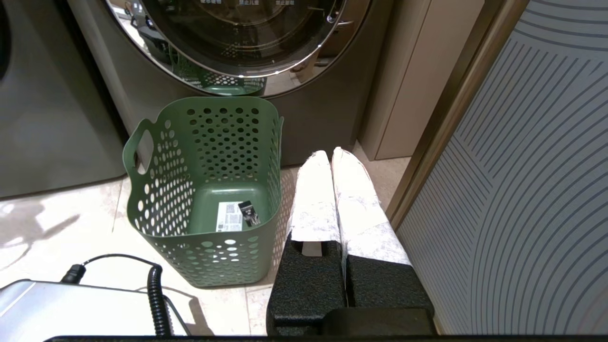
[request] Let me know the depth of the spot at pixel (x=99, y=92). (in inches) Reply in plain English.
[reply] Somewhere near 29.1in.
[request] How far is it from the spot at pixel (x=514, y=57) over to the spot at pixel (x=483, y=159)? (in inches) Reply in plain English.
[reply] Estimated: 5.6in.
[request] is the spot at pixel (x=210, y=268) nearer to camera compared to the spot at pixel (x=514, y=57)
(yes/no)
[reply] No
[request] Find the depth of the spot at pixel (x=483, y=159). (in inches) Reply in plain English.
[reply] Approximately 17.7in.
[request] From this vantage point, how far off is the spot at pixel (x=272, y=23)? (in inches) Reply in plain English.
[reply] It's about 25.9in away.
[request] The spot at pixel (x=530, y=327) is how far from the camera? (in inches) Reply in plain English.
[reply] I'd estimate 16.8in.
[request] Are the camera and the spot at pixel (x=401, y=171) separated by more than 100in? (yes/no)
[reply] No
